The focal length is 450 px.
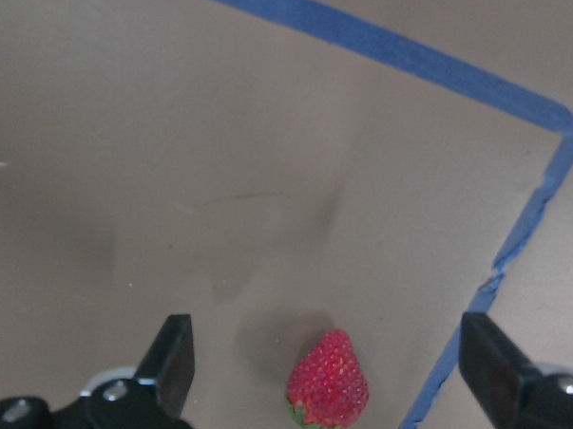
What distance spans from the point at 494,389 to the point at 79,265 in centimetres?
13.7

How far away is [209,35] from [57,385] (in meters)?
0.144

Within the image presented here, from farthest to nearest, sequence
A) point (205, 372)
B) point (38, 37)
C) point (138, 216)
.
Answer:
point (205, 372) → point (138, 216) → point (38, 37)

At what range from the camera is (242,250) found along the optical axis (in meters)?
0.162

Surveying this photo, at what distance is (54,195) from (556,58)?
175 millimetres

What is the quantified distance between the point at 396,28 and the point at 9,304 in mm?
163

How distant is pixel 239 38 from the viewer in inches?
5.37

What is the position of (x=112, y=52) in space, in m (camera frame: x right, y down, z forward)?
(-0.052, -0.048, 0.134)

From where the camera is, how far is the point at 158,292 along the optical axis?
0.540 feet

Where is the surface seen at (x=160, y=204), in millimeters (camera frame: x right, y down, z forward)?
(-43, -3, 152)

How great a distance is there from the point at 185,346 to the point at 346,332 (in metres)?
0.073

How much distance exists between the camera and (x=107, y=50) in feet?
0.437

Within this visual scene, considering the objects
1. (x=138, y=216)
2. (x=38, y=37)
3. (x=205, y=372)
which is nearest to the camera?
(x=38, y=37)

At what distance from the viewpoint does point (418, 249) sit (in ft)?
0.564

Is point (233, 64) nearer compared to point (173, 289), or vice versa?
point (233, 64)

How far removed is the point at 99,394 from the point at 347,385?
9.7 centimetres

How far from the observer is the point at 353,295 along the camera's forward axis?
176mm

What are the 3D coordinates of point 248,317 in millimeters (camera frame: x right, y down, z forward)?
(-15, 40, 174)

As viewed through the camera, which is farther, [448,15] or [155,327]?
[155,327]

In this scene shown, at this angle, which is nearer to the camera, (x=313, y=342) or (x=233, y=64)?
(x=233, y=64)

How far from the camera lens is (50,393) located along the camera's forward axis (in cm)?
17.5

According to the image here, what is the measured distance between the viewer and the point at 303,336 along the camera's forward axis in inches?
7.11

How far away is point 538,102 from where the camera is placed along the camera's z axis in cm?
15.6
